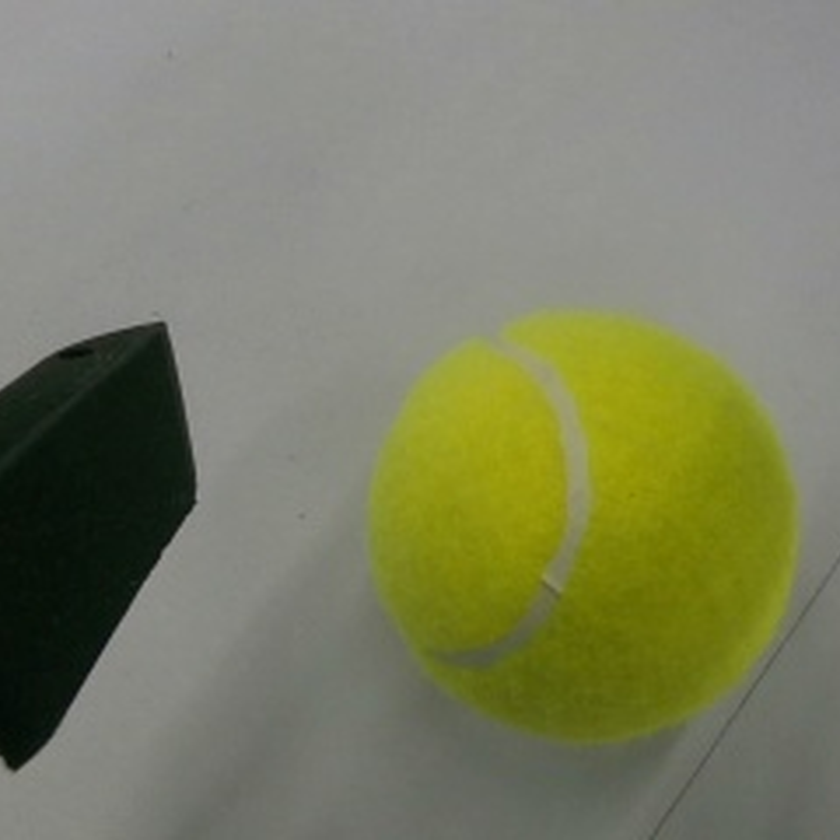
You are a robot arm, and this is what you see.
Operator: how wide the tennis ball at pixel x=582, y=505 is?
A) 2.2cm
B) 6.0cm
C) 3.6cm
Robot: B
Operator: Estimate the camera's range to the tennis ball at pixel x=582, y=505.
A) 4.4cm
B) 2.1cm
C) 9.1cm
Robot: C
